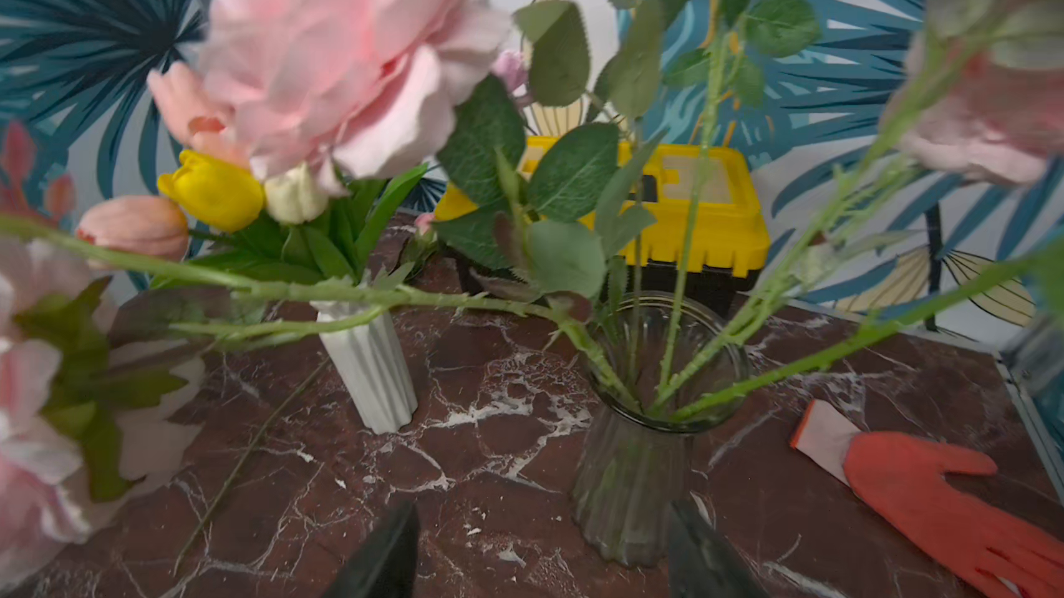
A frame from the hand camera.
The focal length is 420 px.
Query: Before I do anything, I need to know how wide the leaf at (x=579, y=164) is. Give it in mm.
Result: 25
Query: Estimate depth: the leaf at (x=579, y=164). Give it in mm.
Result: 154
Query: Do you think the orange glove or the pink carnation at (x=355, y=37) is closer to the camera?
Result: pink carnation
